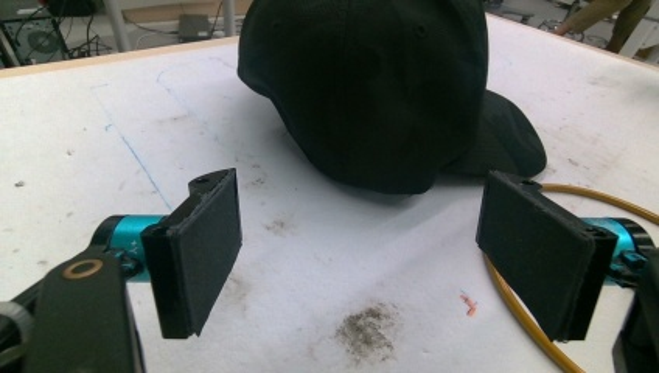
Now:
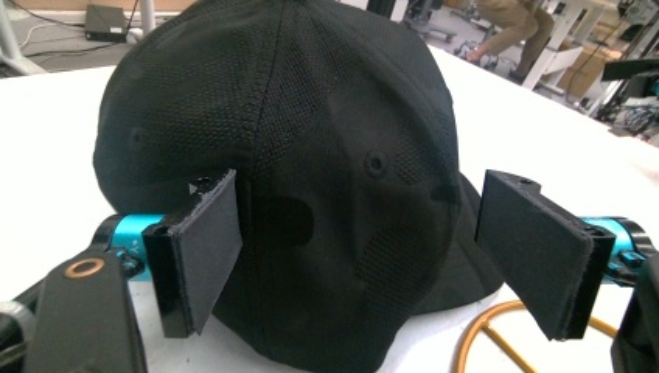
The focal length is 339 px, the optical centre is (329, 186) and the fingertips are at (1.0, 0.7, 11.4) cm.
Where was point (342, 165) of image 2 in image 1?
[398, 28]
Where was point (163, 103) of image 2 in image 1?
[293, 3]
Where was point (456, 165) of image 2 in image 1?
[480, 38]
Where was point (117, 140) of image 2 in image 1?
[263, 30]
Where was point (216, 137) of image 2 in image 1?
[323, 16]
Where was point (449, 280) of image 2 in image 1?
[487, 156]
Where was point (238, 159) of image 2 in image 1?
[336, 26]
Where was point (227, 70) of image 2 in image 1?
out of view
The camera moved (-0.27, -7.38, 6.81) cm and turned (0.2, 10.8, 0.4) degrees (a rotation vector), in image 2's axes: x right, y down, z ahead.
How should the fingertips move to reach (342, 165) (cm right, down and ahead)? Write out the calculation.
Match in image 1: (398, 28)
Lens distortion: small
Without the rotation = (398, 28) rotated by (-0.2, -10.8, -0.4) degrees = (332, 32)
Parallax in y = 32 - 165 = -133 px
Pixels from centre = 32 - 186 = -154 px
Depth = (focal length * move down - pixels from centre * move ahead) / parallax = (339 * (-7.38) - (-154) * 6.81) / (-133) = (-2501.82 - (-1048.74)) / (-133) = -1453.08 / (-133) = 10.9 cm
Right of the camera = (x - centre x) * depth / focal length = (342 - 329) * 10.9 / 339 = 0.4 cm
Down from the camera = (y - centre y) * depth / focal length = (165 - 186) * 10.9 / 339 = -0.7 cm
Offset = (right, down, depth) - fingertips = (0.4, -0.7, 10.9) - (1.0, 0.7, 11.4) = (-0.6, -1.4, -0.5) cm
Between the fingers? maybe
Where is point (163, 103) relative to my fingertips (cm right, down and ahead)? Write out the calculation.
Match in image 1: (293, 3)
Lens distortion: small
Without the rotation = (293, 3) rotated by (-0.2, -10.8, -0.4) degrees = (225, -2)
Parallax in y = -2 - 103 = -105 px
Pixels from centre = -2 - 186 = -188 px
Depth = (focal length * move down - pixels from centre * move ahead) / parallax = (339 * (-7.38) - (-188) * 6.81) / (-105) = (-2501.82 - (-1280.28)) / (-105) = -1221.54 / (-105) = 11.6 cm
Right of the camera = (x - centre x) * depth / focal length = (163 - 329) * 11.6 / 339 = -5.7 cm
Down from the camera = (y - centre y) * depth / focal length = (103 - 186) * 11.6 / 339 = -2.8 cm
Offset = (right, down, depth) - fingertips = (-5.7, -2.8, 11.6) - (1.0, 0.7, 11.4) = (-6.7, -3.5, 0.2) cm
Between the fingers? no
